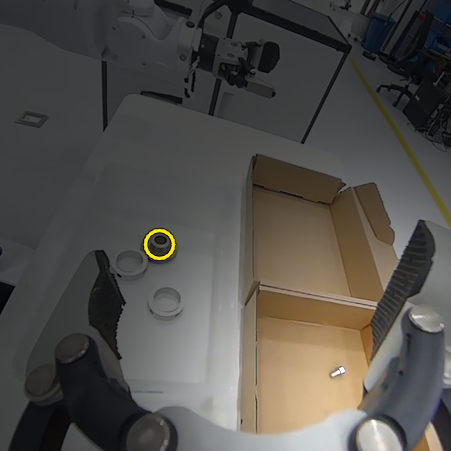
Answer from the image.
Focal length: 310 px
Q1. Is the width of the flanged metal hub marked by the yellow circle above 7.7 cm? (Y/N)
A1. N

